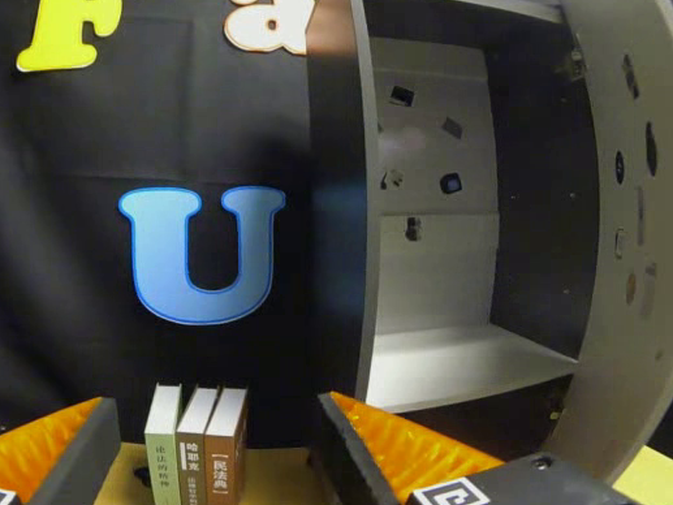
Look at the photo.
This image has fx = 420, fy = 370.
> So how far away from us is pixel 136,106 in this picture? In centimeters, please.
69.5 centimeters
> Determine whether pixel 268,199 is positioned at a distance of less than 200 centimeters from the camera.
yes
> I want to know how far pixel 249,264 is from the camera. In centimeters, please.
80.4 centimeters
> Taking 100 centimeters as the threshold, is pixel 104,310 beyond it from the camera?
no
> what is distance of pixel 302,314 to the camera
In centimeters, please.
84.4 centimeters
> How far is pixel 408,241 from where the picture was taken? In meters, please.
0.762 meters
